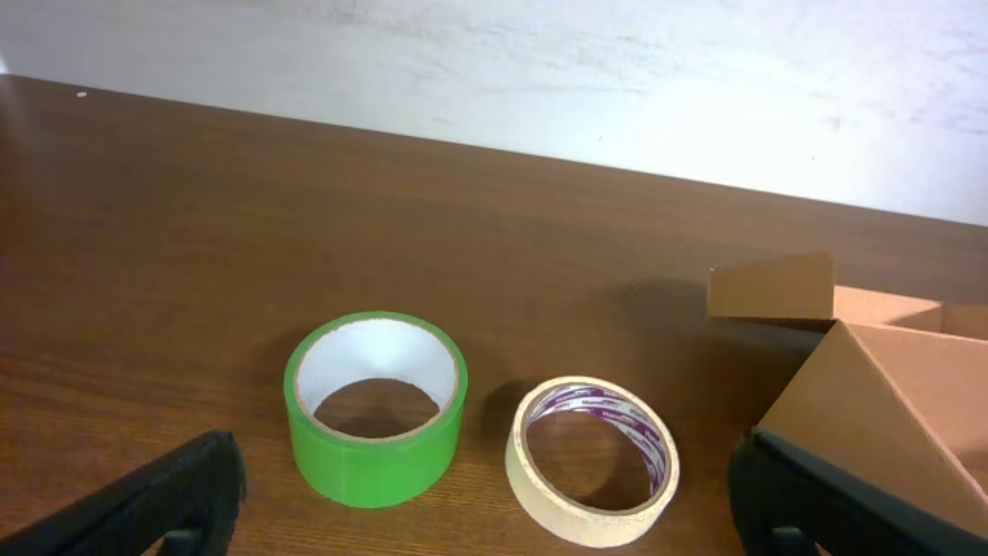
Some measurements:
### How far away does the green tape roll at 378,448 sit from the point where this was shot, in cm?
Roughly 21.6 cm.

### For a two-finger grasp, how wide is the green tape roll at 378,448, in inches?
Just about 3.1 in.

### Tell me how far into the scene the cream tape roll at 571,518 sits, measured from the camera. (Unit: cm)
Depth: 23.4 cm.

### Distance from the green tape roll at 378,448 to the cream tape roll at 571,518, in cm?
My estimate is 9.6 cm.

